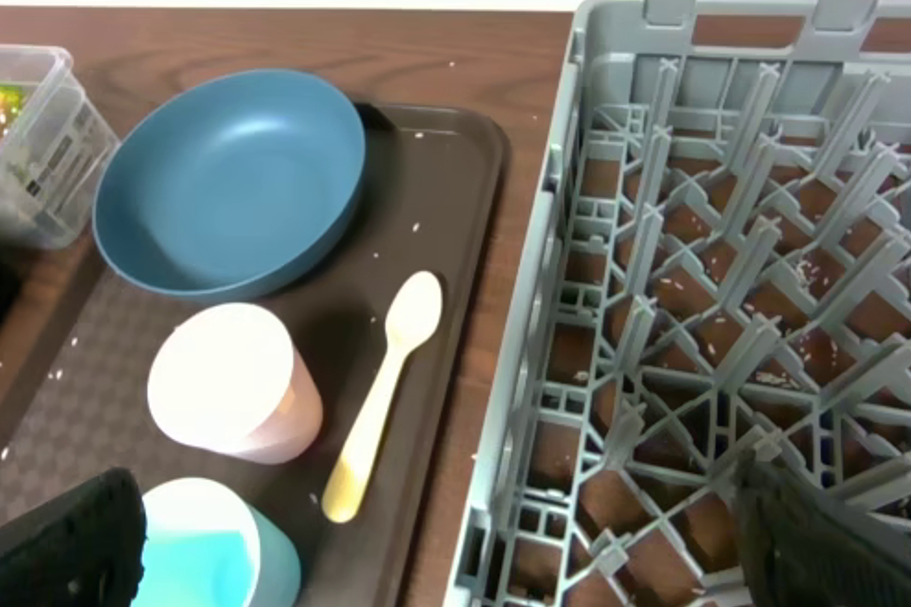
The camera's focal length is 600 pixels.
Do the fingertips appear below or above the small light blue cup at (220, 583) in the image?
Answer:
The fingertips appear above the small light blue cup at (220, 583) in the image.
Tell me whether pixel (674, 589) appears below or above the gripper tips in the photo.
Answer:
In the photo, pixel (674, 589) is below the gripper tips.
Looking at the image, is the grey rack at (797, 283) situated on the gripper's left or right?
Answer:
It's right for the grey rack at (797, 283).
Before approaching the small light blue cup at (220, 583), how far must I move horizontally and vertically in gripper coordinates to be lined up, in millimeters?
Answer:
Move 114 mm to the left and 209 mm down.
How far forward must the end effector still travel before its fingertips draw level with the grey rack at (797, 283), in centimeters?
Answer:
Estimated 24.8 cm.
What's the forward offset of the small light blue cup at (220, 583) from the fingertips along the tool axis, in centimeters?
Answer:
16.0 cm more.
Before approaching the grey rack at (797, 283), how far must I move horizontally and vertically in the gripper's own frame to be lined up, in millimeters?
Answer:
The alignment correction needed for the grey rack at (797, 283) in the tool frame is 214 mm to the right and 65 mm down.
